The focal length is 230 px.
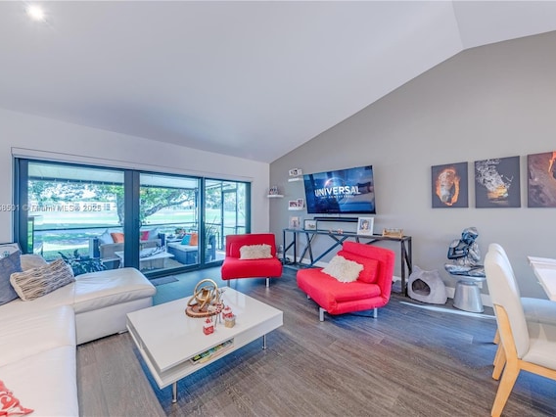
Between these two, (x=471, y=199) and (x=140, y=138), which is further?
(x=140, y=138)

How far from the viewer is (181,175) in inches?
172

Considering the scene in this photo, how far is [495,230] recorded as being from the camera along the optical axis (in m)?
2.66

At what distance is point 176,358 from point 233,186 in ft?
13.3

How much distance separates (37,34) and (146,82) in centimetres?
82

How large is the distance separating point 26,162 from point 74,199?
627 mm

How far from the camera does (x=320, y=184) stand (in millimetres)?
4341

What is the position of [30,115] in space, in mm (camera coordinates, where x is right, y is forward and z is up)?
(-2988, 2921, 1126)

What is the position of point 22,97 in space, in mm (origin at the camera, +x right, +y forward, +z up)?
(-2775, 2625, 1213)

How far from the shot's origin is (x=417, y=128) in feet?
10.7

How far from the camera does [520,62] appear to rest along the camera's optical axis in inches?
98.0

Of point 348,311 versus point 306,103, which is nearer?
point 348,311

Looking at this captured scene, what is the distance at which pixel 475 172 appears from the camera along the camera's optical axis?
279cm

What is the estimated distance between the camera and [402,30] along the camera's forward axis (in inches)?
97.5

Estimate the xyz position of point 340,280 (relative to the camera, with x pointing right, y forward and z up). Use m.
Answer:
(0.76, 2.69, -0.86)

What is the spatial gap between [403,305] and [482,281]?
101 cm

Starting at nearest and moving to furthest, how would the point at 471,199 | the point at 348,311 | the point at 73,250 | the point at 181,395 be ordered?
1. the point at 181,395
2. the point at 348,311
3. the point at 471,199
4. the point at 73,250

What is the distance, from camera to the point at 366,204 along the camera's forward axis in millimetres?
3750

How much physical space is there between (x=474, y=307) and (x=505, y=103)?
2.48 m

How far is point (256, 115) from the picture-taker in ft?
11.8

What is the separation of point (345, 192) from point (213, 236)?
2849mm

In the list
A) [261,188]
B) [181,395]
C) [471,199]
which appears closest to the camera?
[181,395]

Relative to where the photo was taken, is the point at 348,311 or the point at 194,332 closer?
the point at 194,332
